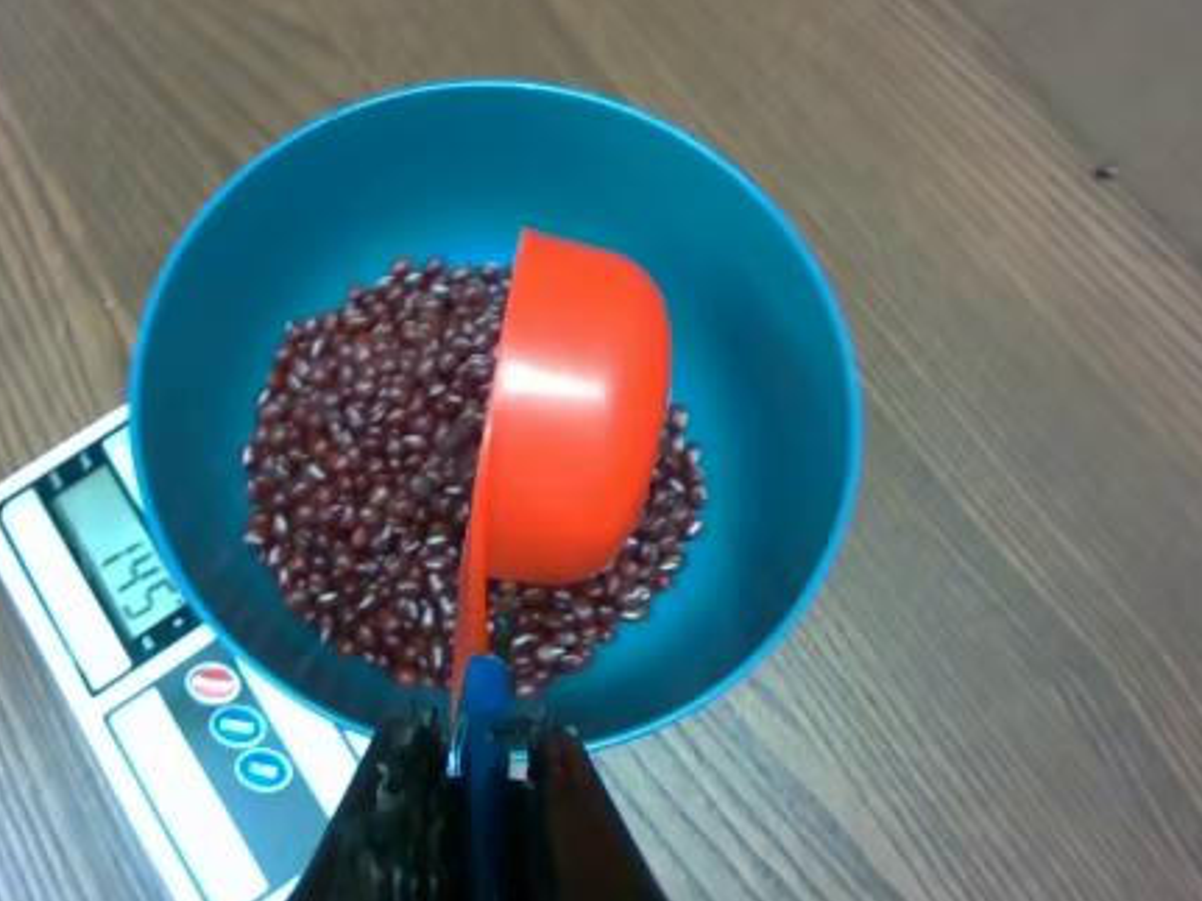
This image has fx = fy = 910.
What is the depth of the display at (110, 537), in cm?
28.6
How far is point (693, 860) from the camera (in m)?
0.275
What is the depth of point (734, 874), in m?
0.274
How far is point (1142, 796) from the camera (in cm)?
29.3
